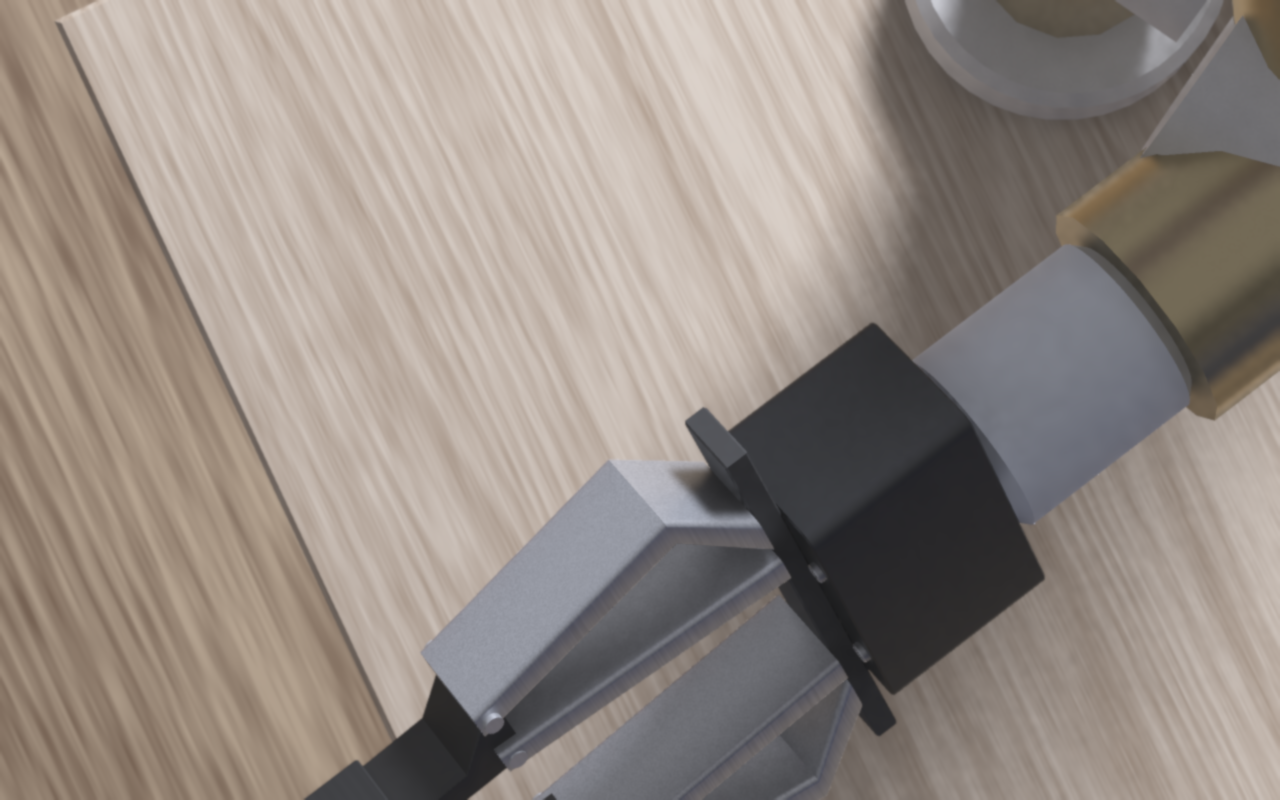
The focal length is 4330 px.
(1) The spot at (36, 761) and the spot at (1014, 616): which is further from the camera?
a: the spot at (36, 761)
b: the spot at (1014, 616)
Solution: a
(2) Compare the depth of the spot at (1046, 22) and the spot at (1154, 371). Which is farther?
a: the spot at (1046, 22)
b: the spot at (1154, 371)
Solution: a
(3) I'd like to know the distance between the spot at (232, 757) and the spot at (1061, 27).
a: 0.5m
b: 0.7m
c: 1.1m
Solution: c
(4) what is distance of the spot at (1061, 27) to the camera
a: 0.6m
b: 1.3m
Solution: b
(5) The spot at (232, 757) nearer to the lens than the spot at (968, 29)?
a: No
b: Yes
Solution: a
(6) What is the true 3D distance from the spot at (1046, 22) to the spot at (1154, 371)?
a: 0.8m
b: 0.4m
Solution: b
